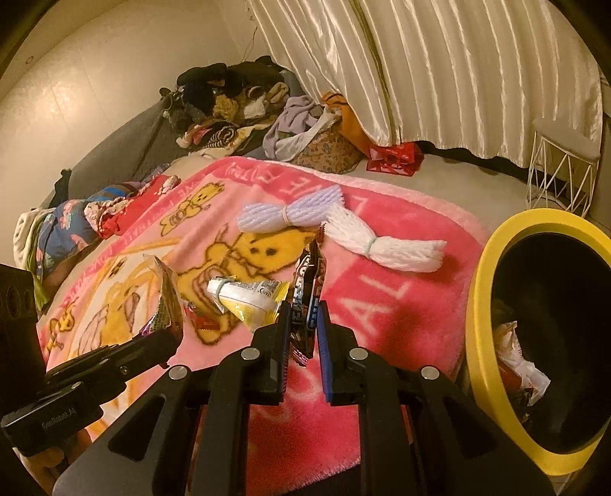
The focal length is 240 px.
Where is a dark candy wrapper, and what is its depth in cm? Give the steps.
Pixel: (310, 267)
Opposite edges: (292, 294), (319, 298)
Size in pixels = √((319 - 292)² + (298 - 294)²) = 27 px
Actual size ≈ 1.4 cm
Distance from the camera = focal length × actual size / size in pixels = 240 × 1.4 / 27 = 12.4 cm
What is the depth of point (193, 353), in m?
0.214
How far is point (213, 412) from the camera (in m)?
0.050
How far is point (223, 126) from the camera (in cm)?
144.8
